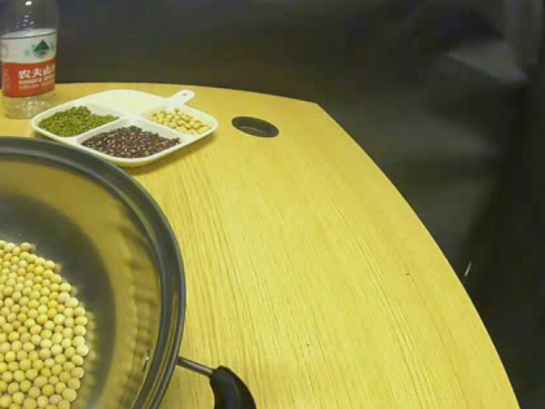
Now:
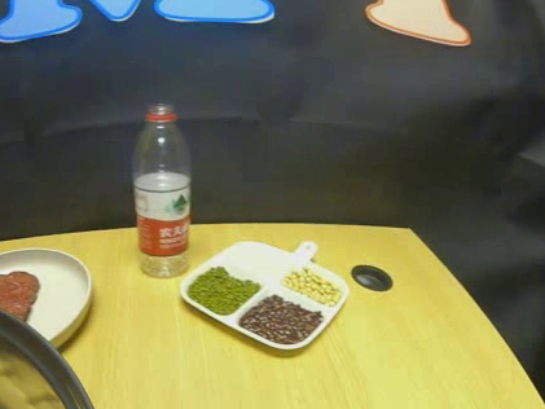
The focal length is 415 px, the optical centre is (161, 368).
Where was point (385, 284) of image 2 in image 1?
[268, 133]
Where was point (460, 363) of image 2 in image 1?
[344, 205]
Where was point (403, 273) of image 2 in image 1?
[293, 128]
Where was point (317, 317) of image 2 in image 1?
[173, 142]
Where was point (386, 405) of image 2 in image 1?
[239, 226]
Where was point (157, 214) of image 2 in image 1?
[16, 58]
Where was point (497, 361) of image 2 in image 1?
[395, 214]
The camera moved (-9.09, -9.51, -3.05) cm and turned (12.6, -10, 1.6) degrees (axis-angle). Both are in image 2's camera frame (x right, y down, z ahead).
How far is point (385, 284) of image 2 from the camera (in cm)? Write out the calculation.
Match in image 1: (268, 133)
Lens distortion: too large to triangulate
Depth by eye ≈ 45.2 cm
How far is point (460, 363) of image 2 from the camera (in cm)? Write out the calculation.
Match in image 1: (344, 205)
Lens distortion: too large to triangulate
Depth by eye ≈ 35.3 cm
